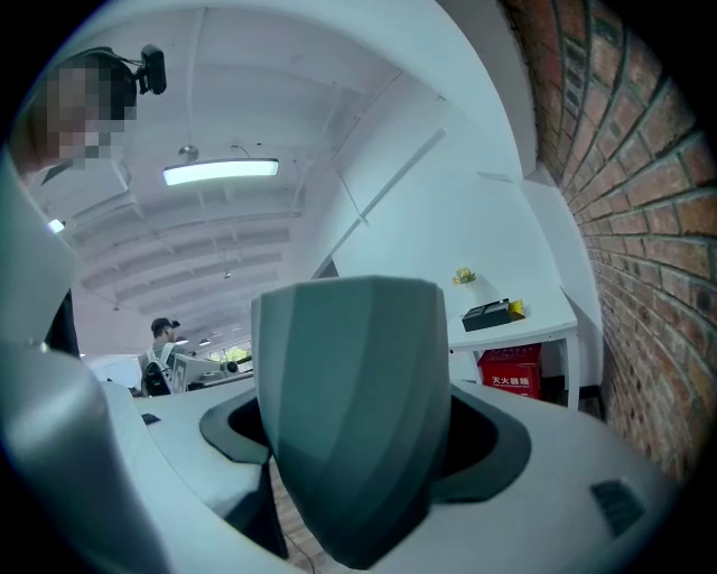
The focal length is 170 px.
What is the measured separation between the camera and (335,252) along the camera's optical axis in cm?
266.7

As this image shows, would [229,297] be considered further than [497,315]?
Yes

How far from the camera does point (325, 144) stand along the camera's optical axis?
1.79m

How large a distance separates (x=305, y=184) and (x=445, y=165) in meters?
2.45

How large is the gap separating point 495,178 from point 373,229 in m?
1.29

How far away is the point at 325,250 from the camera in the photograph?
2.77 meters

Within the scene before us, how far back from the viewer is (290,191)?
2.70m

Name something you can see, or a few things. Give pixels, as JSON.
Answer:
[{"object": "cup", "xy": [352, 415]}]

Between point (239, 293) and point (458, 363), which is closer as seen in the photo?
point (458, 363)

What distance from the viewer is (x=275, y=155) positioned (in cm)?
178.4

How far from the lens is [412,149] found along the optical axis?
3.844 ft

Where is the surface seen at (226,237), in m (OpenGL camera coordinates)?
(-2.926, 1.151, -3.099)

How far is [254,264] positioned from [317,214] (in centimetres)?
272.3

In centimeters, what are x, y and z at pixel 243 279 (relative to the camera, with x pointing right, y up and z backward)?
(-354.7, 28.9, -460.8)

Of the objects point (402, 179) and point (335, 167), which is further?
point (335, 167)

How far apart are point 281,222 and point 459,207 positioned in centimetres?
355.4

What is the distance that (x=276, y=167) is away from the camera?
153.8 centimetres

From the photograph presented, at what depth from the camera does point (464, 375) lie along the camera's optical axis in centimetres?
135.2
